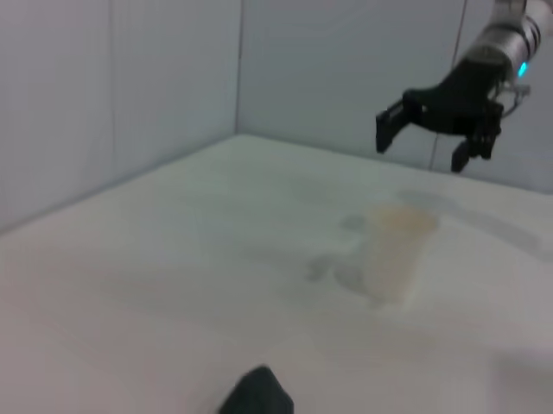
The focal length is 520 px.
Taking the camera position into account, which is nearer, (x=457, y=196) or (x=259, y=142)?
(x=457, y=196)

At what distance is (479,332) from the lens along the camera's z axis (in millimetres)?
488

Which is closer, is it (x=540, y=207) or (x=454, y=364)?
(x=454, y=364)

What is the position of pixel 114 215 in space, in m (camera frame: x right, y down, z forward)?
(-0.190, 0.007, 0.644)

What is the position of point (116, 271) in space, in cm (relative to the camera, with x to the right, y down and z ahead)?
(-15.2, 6.1, 52.1)

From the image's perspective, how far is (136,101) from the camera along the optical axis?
2.446 ft

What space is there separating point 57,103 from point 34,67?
5.2 cm

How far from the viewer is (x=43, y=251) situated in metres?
0.54

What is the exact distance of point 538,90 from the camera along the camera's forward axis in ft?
2.84

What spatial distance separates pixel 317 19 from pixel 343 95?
141mm

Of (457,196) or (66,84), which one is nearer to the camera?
(66,84)

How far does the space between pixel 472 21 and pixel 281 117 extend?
37.1 cm

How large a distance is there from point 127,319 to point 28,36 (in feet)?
1.06

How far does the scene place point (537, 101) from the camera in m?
0.87

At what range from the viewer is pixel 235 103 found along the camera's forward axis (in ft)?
3.41

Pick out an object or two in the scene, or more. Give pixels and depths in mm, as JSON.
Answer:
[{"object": "paper cup", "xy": [393, 254], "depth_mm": 502}]

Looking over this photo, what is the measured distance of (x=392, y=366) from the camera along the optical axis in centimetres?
42.9

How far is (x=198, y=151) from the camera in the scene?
3.056 feet
